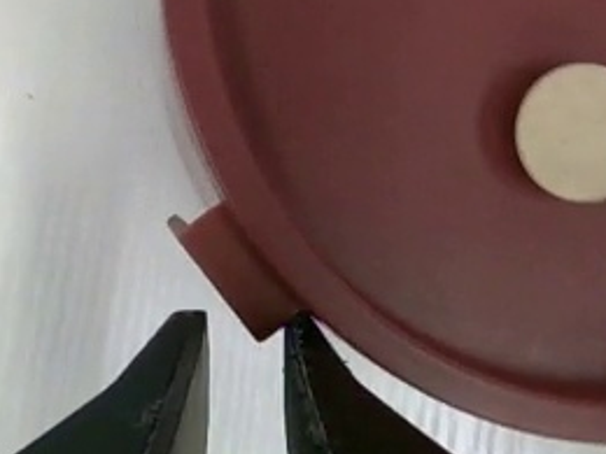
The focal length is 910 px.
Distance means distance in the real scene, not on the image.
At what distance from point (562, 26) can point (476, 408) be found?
0.060m

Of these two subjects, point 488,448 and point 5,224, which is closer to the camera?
point 5,224

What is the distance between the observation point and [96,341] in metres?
0.221

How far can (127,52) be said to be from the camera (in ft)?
0.727

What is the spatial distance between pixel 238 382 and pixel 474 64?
0.387ft

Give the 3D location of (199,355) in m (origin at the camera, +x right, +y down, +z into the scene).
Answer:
(-0.014, 0.018, 0.125)

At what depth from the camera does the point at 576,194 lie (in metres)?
0.139

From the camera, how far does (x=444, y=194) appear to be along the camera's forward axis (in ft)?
0.452

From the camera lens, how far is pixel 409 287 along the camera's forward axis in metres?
0.139

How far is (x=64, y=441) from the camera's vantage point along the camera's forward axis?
91 mm

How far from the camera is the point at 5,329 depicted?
8.56 inches

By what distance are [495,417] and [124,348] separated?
0.350ft

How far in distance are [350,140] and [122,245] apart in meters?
0.102

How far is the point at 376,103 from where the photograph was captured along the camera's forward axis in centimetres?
13.5

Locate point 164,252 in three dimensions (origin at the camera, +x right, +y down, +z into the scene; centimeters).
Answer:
(-3.5, 0.6, 22.4)

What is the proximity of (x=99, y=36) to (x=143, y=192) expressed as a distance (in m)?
0.040

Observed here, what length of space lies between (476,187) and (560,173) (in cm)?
1.3

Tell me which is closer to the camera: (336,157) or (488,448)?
(336,157)

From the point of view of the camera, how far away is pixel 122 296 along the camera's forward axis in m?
0.222

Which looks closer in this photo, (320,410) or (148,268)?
(320,410)

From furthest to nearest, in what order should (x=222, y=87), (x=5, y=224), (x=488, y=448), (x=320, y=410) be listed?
(x=488, y=448), (x=5, y=224), (x=222, y=87), (x=320, y=410)

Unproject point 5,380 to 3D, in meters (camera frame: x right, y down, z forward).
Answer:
(-0.073, 0.038, 0.218)

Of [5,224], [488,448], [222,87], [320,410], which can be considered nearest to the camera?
[320,410]
